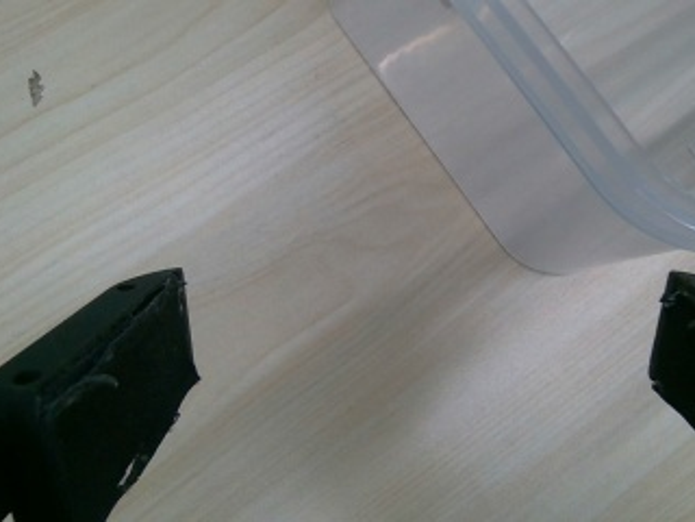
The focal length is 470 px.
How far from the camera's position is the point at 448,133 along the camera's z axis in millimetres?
187

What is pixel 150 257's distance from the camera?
0.196 m

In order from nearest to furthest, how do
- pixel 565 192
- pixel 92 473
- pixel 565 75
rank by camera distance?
1. pixel 92 473
2. pixel 565 75
3. pixel 565 192

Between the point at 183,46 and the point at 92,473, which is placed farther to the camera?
the point at 183,46

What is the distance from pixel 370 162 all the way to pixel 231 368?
10.1 centimetres

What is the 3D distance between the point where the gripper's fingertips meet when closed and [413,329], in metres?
0.078

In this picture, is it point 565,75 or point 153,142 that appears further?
point 153,142

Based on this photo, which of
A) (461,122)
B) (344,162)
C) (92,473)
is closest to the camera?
(92,473)

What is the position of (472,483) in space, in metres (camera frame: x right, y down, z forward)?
(0.048, 0.086, 0.179)

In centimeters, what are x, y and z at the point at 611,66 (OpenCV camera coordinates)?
(11.8, -8.7, 20.3)

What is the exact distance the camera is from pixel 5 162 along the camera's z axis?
0.204 metres

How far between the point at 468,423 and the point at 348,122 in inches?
5.21

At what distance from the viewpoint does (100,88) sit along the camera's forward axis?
0.680 feet

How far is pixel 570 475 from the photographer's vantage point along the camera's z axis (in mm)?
178

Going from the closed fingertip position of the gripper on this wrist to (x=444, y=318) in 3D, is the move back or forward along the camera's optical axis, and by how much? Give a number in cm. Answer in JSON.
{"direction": "forward", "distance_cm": 7.6}

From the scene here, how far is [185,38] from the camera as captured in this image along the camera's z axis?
0.209 m

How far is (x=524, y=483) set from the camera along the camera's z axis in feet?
0.584

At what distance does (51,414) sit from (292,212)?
5.63 inches

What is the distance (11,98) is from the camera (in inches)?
8.18

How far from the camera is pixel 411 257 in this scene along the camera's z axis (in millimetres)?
192

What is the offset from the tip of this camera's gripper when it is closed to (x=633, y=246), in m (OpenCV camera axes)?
(0.062, -0.011, 0.013)

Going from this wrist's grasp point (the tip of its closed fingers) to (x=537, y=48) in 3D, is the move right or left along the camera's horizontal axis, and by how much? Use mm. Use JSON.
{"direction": "right", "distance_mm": 23}

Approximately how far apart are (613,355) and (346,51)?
17.1 centimetres

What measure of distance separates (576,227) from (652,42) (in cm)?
13.3

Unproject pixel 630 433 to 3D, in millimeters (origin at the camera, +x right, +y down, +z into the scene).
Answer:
(113, 69, 179)

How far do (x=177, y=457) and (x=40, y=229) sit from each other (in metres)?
0.107

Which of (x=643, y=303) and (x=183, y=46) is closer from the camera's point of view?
(x=643, y=303)
